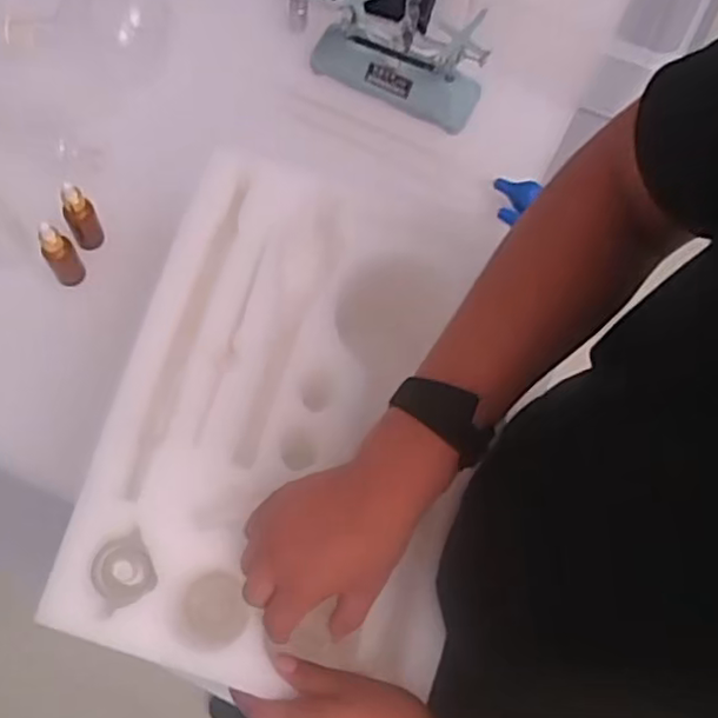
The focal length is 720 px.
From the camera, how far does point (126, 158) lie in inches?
31.53

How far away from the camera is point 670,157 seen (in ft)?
3.19

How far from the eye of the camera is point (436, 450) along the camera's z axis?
0.48m

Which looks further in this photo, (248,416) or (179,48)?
(179,48)

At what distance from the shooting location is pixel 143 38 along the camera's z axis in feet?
2.64

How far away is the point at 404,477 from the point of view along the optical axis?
0.49 meters

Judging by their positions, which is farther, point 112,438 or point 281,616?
point 112,438

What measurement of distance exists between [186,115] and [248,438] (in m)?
0.41

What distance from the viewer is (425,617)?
54.3 centimetres

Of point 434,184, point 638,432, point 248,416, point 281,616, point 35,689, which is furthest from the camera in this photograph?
point 35,689

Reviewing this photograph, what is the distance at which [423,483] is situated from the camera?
0.48 m

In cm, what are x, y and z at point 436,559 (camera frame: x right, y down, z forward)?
(6.0, 15.8, 55.3)

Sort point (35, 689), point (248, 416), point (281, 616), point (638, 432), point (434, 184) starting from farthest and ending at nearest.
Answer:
1. point (35, 689)
2. point (434, 184)
3. point (638, 432)
4. point (248, 416)
5. point (281, 616)

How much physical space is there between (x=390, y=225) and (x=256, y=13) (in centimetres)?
41.3

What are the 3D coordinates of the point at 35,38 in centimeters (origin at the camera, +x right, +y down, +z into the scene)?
(-36.5, -35.2, 85.3)

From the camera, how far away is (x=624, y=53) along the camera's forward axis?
0.86m

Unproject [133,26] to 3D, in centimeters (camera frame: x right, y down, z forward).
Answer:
(-24.1, -34.2, 81.2)

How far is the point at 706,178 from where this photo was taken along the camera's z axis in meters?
0.94

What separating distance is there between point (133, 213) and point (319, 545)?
19.15 inches

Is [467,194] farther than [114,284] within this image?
Yes

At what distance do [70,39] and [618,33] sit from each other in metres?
0.60

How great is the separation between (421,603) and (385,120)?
571 mm

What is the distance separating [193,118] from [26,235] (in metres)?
0.22
